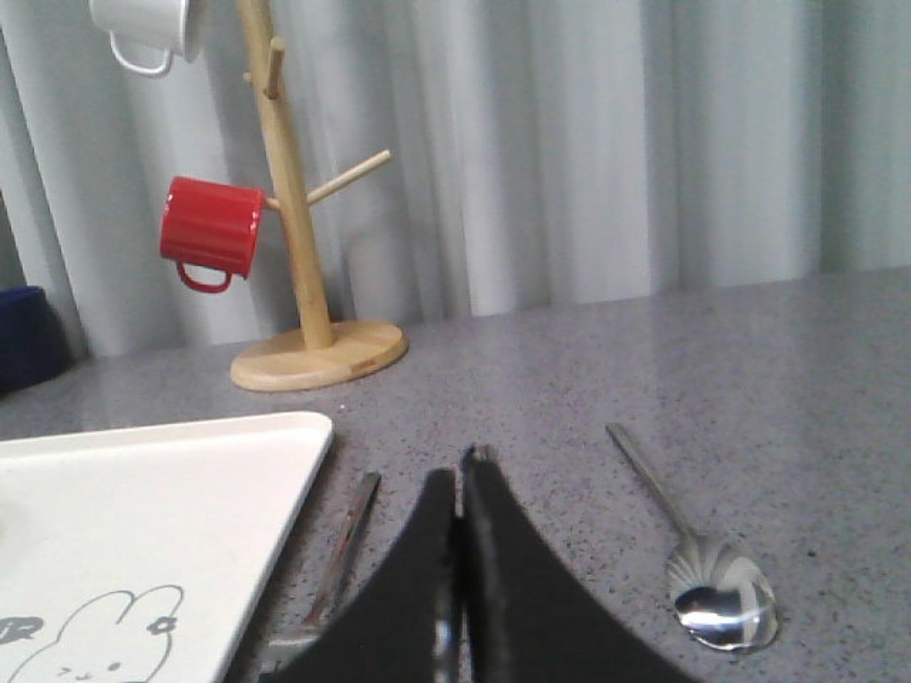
* **tip-to-tray @ (144, 534) offset:** 16.0 cm left, then 15.4 cm down, then 19.9 cm forward
* **tip-to-spoon @ (722, 596) offset:** 9.5 cm right, then 11.3 cm down, then 11.0 cm forward
